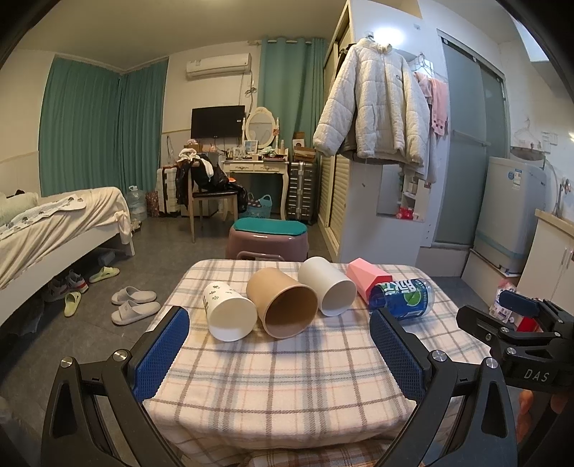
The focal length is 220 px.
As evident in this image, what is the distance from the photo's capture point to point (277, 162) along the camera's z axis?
228.5 centimetres

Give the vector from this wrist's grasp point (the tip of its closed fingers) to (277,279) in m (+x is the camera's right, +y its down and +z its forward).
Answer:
(-0.002, 0.012, 0.180)

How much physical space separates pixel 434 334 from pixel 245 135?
108.19 inches

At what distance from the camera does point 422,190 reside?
1278mm

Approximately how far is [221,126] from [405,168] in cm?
227.6

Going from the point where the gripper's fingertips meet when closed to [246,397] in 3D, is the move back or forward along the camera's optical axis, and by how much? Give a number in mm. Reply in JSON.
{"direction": "forward", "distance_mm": 77}

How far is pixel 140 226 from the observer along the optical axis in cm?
223.9

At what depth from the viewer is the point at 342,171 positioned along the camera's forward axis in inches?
65.30

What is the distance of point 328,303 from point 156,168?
3365 mm

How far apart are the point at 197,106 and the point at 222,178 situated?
151.9cm

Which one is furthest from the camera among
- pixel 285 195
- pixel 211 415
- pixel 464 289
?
pixel 285 195

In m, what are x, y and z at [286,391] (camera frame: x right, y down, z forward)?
(0.010, 0.171, 0.219)

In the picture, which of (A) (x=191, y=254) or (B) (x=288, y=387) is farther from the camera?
(A) (x=191, y=254)

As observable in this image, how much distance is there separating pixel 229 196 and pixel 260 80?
1.741 m

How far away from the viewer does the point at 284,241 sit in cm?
83.4

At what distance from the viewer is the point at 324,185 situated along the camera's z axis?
226.4cm

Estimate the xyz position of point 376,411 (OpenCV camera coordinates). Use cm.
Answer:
(11.2, 19.0, 18.3)

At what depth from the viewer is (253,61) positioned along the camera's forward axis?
2147 mm

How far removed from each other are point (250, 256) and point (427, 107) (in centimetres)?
127.8

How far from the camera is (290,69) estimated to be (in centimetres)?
215.7

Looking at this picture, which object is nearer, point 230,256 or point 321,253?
point 230,256

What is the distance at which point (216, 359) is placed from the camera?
0.846 ft

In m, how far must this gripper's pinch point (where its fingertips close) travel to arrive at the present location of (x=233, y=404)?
0.164

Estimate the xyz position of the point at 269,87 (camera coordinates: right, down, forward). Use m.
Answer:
(-0.111, -2.009, 2.275)

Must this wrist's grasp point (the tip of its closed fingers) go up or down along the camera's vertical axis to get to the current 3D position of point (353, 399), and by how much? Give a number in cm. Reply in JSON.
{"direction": "down", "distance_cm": 14.6}

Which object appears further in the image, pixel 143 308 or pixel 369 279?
pixel 143 308

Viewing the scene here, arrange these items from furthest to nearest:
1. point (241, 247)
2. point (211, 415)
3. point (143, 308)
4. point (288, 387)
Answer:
point (143, 308) → point (241, 247) → point (288, 387) → point (211, 415)
